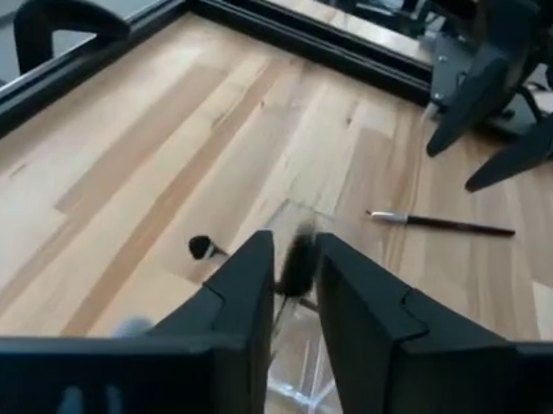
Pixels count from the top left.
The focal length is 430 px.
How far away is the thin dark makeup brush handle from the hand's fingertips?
It measures 26.3 cm.

